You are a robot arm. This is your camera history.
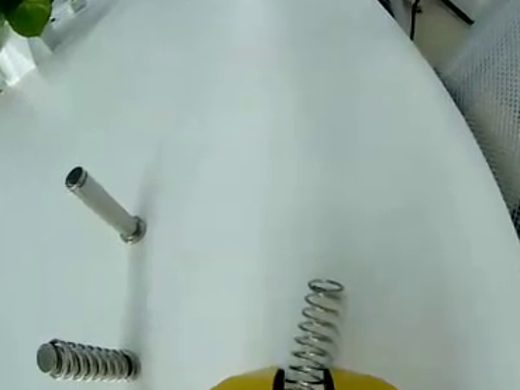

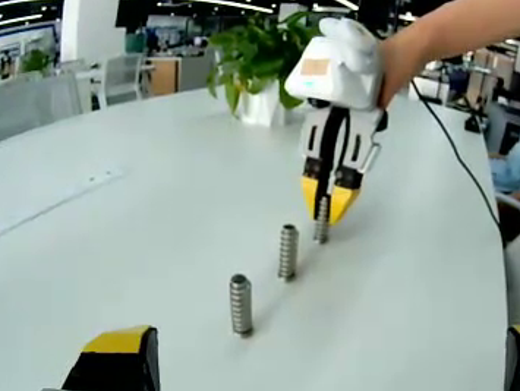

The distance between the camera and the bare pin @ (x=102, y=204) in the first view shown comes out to 13.0 centimeters.
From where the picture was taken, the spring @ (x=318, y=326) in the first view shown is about 12.1 centimeters away.
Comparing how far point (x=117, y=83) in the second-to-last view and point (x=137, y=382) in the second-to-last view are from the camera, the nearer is point (x=137, y=382) in the second-to-last view.
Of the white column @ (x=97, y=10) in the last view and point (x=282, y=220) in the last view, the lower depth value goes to point (x=282, y=220) in the last view.
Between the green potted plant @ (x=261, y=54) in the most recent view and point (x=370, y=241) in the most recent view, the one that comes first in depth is point (x=370, y=241) in the most recent view.
